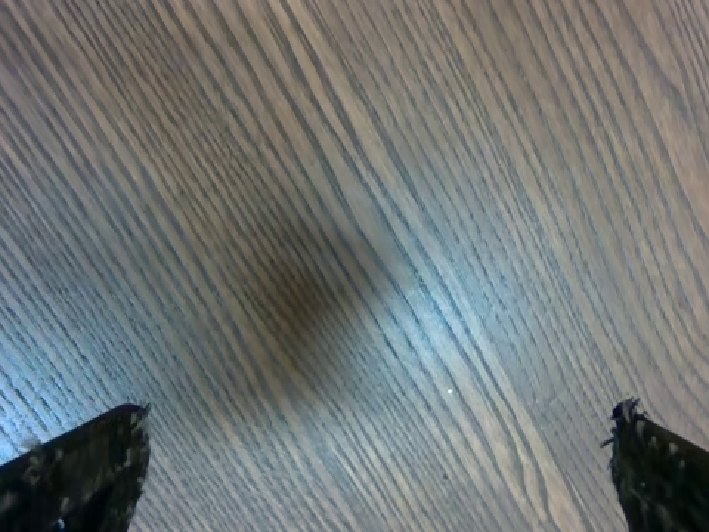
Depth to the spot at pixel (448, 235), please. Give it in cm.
approx. 17.6 cm
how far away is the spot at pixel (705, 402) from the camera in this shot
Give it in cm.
approx. 20.9 cm
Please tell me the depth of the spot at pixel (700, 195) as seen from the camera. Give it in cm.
approx. 19.8 cm
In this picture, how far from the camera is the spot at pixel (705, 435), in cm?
approx. 21.1 cm
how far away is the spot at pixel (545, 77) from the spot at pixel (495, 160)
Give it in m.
approx. 0.038 m
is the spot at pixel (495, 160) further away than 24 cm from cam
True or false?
false
